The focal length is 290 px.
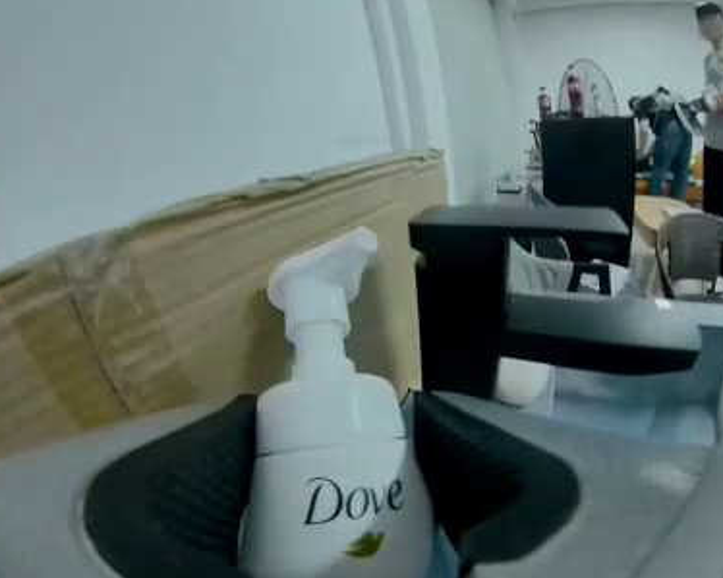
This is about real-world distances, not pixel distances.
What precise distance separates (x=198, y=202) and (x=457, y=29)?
1.800 meters

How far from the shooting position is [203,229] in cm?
9.3

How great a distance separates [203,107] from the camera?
115 mm

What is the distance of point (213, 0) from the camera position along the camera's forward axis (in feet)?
0.330

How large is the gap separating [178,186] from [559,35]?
3.989m

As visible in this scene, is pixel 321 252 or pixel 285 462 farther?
pixel 321 252

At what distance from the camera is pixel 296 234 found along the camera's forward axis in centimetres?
12.9

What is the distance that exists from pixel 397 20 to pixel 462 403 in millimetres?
334

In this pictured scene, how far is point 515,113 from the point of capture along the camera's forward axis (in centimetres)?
260.7

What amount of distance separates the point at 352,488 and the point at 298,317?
2.15 inches

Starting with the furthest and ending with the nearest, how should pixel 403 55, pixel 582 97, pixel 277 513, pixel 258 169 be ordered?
1. pixel 582 97
2. pixel 403 55
3. pixel 258 169
4. pixel 277 513

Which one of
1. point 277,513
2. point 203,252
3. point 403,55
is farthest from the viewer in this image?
point 403,55

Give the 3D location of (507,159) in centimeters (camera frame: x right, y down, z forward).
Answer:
(127.7, -109.0, 223.7)

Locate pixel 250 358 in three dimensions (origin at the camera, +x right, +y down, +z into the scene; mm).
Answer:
(-45, 29, 115)

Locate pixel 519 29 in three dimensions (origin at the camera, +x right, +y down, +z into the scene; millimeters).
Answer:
(1798, -2778, 2280)

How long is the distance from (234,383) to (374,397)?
0.061m

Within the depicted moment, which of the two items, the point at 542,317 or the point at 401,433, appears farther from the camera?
the point at 542,317

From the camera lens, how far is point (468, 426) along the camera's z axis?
2.77 inches

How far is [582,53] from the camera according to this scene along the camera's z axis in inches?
81.90

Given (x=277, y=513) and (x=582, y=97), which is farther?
(x=582, y=97)

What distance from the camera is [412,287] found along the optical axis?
0.240m

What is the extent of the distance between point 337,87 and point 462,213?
0.143m

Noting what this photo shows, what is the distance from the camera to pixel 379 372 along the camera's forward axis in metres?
0.209
